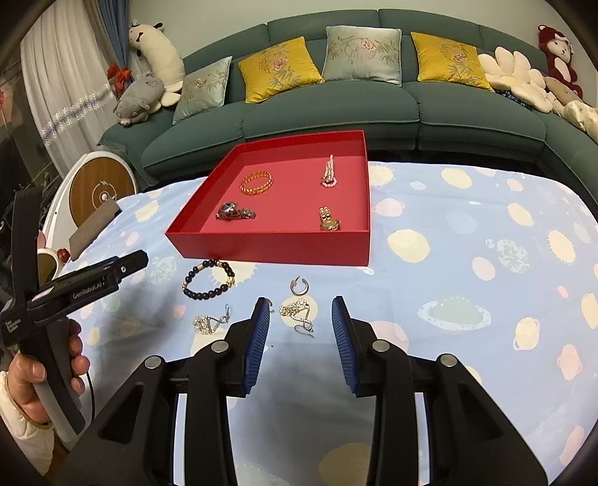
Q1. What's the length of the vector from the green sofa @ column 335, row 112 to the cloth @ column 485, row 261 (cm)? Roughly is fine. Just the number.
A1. 75

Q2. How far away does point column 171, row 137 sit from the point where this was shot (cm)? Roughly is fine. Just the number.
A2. 98

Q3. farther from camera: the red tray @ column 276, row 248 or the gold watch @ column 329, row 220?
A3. gold watch

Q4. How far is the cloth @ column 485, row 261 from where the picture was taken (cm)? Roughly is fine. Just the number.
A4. 19

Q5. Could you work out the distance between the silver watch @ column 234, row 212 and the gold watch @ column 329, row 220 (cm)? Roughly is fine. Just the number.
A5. 14

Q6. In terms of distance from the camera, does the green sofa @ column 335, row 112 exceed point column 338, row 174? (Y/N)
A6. Y

